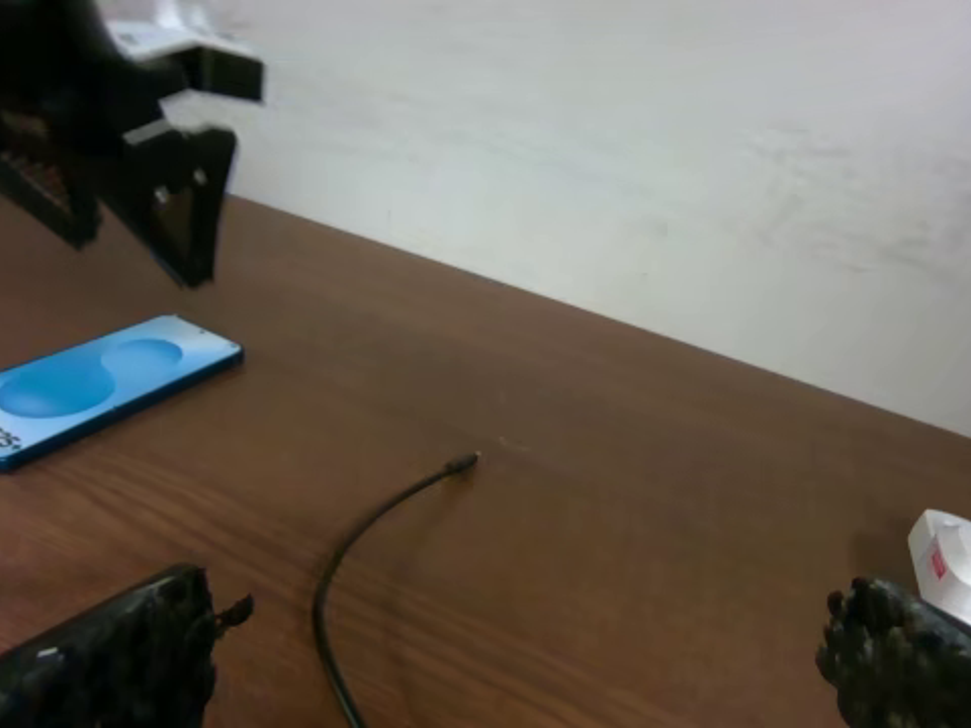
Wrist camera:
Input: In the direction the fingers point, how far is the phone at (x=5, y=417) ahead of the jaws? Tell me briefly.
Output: I'd say 22.3 centimeters.
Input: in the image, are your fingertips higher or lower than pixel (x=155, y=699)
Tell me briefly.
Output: The fingertips are higher in the image.
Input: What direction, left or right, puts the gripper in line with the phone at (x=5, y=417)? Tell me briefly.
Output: Left, judging by the image.
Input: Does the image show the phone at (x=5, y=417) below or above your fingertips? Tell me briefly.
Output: In the image, the phone at (x=5, y=417) is above the fingertips.
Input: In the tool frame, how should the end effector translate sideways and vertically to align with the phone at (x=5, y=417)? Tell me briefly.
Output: Shift 27.7 centimeters left and 9.6 centimeters down.
